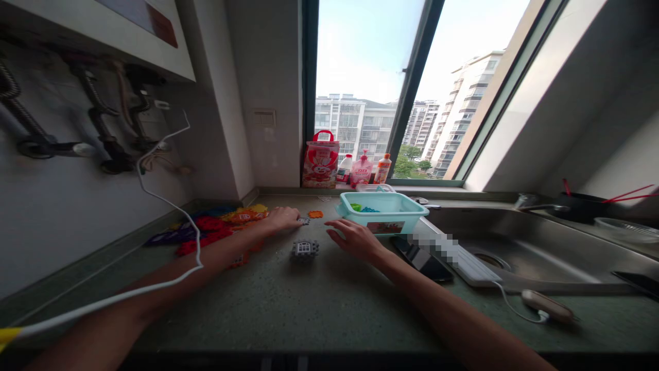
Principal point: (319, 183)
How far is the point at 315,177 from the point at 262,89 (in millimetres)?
642

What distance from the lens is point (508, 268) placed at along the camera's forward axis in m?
0.600

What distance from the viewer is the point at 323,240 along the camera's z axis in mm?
474

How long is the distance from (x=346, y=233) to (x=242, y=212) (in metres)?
0.407

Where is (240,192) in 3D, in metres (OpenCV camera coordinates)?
(-0.319, 0.048, 0.646)

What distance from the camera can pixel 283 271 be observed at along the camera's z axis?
1.192ft

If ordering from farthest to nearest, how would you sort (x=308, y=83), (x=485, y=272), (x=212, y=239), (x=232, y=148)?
1. (x=308, y=83)
2. (x=232, y=148)
3. (x=212, y=239)
4. (x=485, y=272)

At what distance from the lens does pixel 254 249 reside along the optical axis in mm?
425

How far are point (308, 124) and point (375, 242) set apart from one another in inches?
26.89

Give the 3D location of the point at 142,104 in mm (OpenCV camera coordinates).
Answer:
(-405, -240, 364)

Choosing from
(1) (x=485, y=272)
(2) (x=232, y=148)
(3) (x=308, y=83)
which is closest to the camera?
(1) (x=485, y=272)

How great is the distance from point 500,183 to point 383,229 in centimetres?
79.0

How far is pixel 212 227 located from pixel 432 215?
93.6 centimetres

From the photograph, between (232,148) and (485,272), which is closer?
(485,272)

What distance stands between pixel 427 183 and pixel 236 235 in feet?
3.283

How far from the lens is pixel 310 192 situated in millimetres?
804

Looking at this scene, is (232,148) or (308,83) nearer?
(232,148)

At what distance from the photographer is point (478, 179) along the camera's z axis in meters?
0.828

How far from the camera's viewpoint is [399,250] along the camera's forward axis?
0.429m

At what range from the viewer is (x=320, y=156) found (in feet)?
2.262

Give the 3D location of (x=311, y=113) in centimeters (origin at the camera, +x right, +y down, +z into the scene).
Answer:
(-3.7, -41.7, 71.9)

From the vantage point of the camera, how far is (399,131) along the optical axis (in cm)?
76.5

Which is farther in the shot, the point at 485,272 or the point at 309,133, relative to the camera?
the point at 309,133
